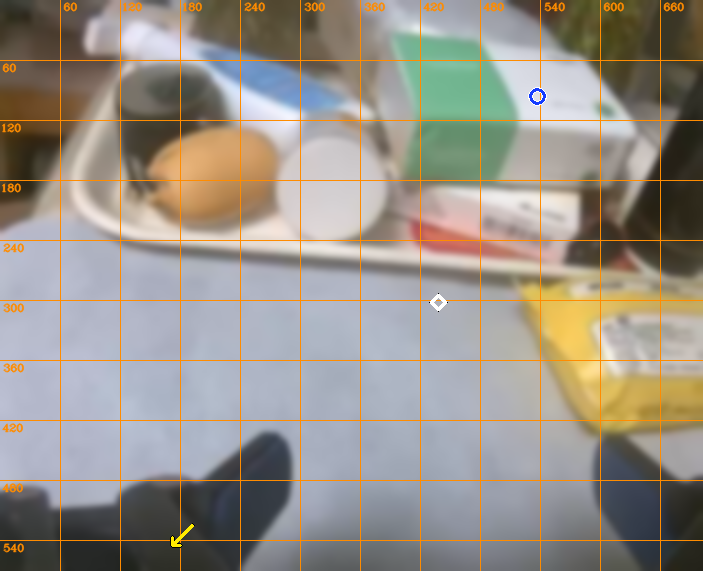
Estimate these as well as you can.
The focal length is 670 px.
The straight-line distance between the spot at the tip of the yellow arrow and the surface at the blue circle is 32.0 cm.
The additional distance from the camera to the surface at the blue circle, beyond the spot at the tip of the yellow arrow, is 26.1 cm.
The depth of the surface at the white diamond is 32.9 cm.
